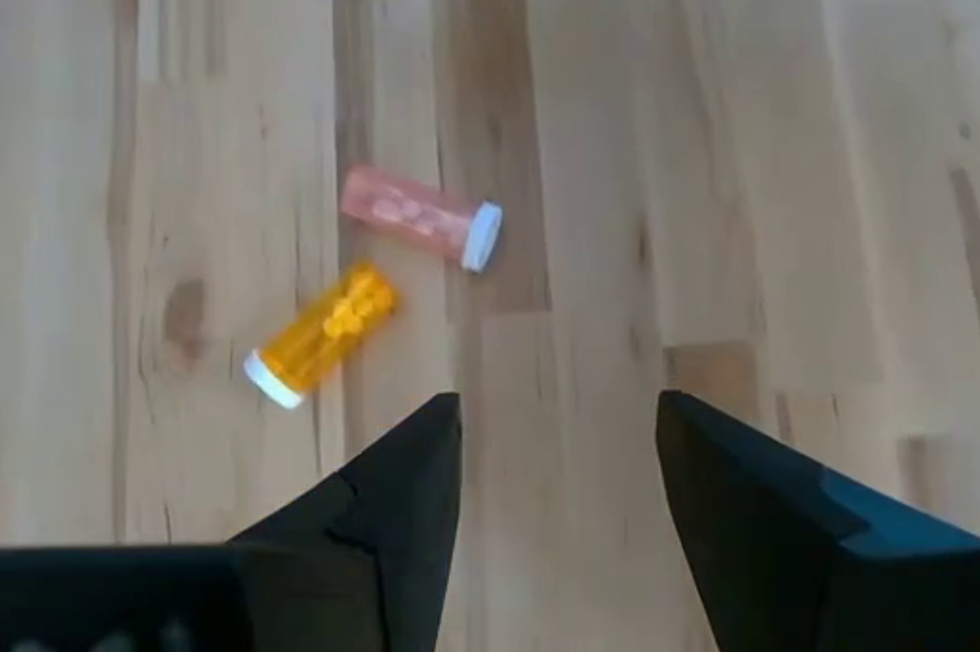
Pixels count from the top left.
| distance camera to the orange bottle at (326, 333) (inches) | 9.5 |
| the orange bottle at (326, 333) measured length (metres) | 0.063 |
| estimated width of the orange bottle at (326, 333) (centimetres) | 2.5 |
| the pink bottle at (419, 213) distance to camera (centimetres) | 25.5 |
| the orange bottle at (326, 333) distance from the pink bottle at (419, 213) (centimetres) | 6.1 |
